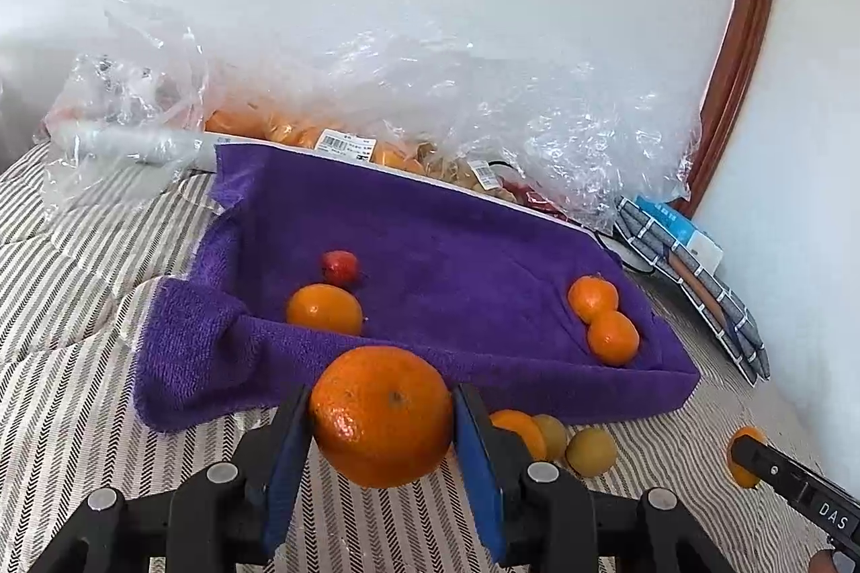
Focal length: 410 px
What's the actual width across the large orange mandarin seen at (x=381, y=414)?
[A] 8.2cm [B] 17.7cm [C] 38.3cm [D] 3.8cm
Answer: [D] 3.8cm
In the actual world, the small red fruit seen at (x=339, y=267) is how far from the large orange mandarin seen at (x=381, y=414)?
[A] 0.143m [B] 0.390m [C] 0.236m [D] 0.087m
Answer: [A] 0.143m
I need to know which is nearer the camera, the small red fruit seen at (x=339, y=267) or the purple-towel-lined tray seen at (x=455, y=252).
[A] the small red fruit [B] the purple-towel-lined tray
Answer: [A] the small red fruit
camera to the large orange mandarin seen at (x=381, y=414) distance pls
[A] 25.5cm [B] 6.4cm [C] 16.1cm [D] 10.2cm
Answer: [D] 10.2cm
